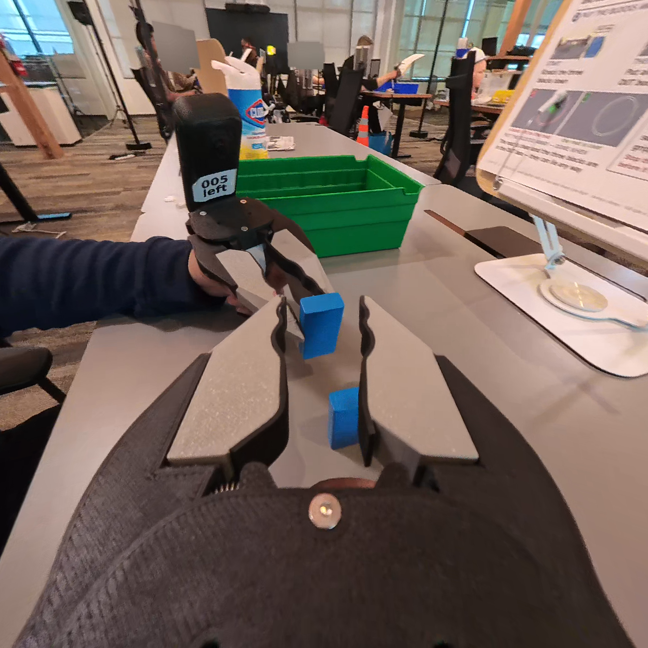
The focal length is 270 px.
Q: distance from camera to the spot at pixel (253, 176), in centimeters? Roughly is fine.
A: about 50 centimeters
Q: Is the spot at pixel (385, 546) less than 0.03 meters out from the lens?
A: no
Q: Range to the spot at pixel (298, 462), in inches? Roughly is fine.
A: about 8 inches
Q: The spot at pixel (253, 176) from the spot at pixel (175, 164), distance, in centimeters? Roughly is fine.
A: about 53 centimeters
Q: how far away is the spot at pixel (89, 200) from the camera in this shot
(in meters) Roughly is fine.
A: about 2.69 meters
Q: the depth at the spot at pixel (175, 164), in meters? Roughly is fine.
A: about 0.85 meters
